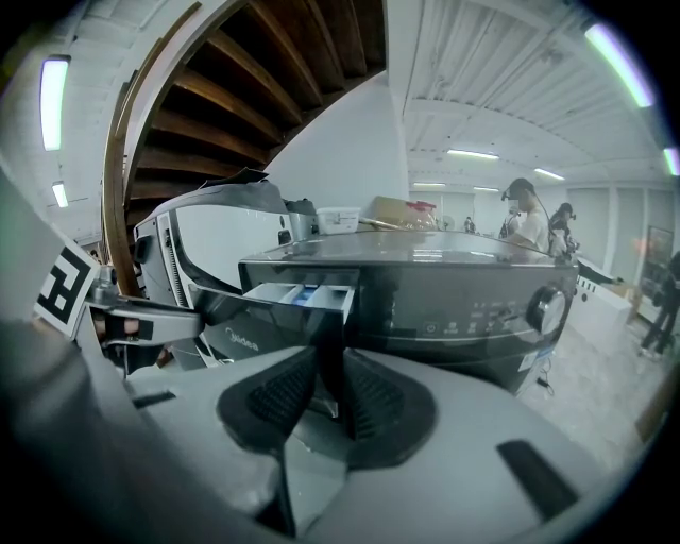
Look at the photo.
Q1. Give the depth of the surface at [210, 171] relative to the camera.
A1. Around 39.9 inches

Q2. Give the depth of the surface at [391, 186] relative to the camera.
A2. Around 56.3 inches

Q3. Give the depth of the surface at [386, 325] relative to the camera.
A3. Around 7.3 inches

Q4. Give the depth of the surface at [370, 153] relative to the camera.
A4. Around 52.4 inches

